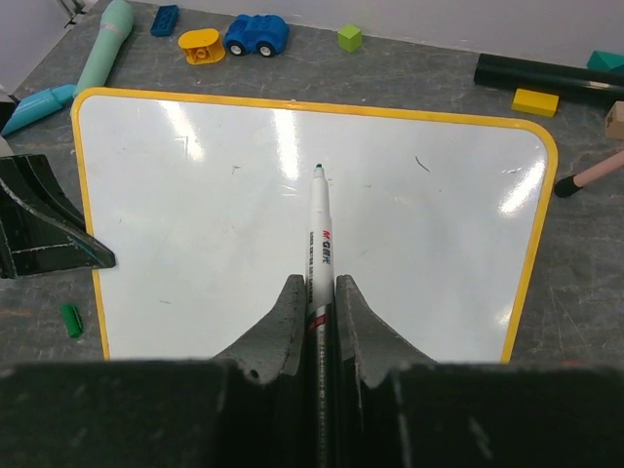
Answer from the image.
Where along the depth axis is point <300, 22>, counting from the camera (centimeters)? Spell it out. Answer: Sixty-five centimetres
Point <88, 85> to point <215, 175>, how far (centimeters)? Spell it out. Answer: Forty-five centimetres
how far apart the black microphone at <570, 78> and the white marker at <318, 234>
Answer in centimeters. Spell it out. Answer: Forty-nine centimetres
How far do you reckon point <167, 229> is from point <300, 22> (centimeters)? Spell it out. Answer: Forty-six centimetres
What's the camera depth reading for the white marker at <318, 234> (centimeters)? Spell it out. Answer: Fifteen centimetres
Depth reading at the black microphone at <570, 78> (centimeters)? Spell it out. Answer: Forty-nine centimetres
